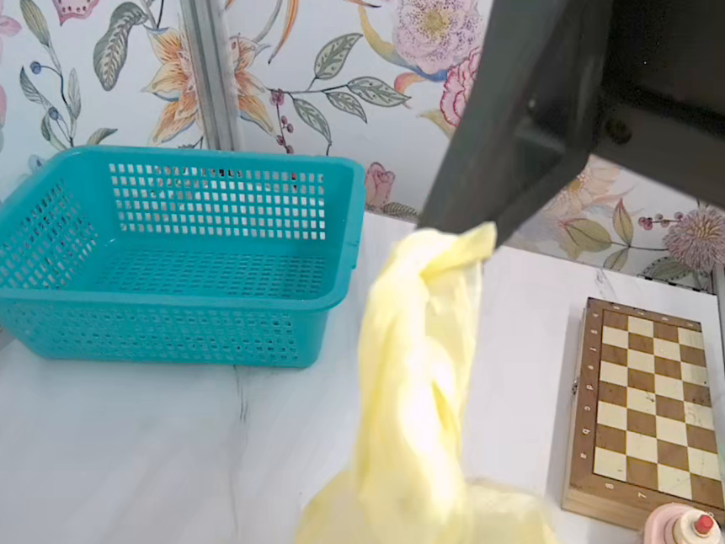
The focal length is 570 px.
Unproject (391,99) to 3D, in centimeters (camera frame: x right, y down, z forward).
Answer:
(4.4, -21.3, 77.7)

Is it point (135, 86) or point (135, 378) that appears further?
point (135, 86)

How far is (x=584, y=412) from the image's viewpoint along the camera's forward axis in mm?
479

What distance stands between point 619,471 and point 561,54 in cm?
41.2

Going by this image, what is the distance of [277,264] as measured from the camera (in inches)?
27.56

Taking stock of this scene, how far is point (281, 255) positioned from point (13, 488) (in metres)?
0.348

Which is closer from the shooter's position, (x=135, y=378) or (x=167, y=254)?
(x=135, y=378)

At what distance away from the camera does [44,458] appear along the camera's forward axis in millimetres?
495

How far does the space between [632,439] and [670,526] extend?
0.111m

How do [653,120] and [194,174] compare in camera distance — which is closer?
[653,120]

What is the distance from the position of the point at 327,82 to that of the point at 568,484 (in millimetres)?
589

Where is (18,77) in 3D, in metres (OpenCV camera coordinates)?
(-0.347, -0.183, 0.640)

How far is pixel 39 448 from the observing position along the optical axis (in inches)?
19.79

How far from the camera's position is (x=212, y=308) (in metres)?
0.490

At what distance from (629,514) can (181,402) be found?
0.400 meters

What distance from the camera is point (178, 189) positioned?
0.710m

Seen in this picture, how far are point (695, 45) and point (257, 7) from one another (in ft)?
2.505

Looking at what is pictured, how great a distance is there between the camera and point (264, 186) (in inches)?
27.54

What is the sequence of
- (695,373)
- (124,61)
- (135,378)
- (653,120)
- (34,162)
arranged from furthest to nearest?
(124,61), (34,162), (135,378), (695,373), (653,120)

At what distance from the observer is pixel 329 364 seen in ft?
1.881

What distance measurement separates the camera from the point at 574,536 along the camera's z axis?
0.420 metres

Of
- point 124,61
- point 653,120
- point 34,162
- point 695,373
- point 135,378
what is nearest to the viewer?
point 653,120

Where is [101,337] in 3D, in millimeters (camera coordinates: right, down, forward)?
(-233, 58, 540)
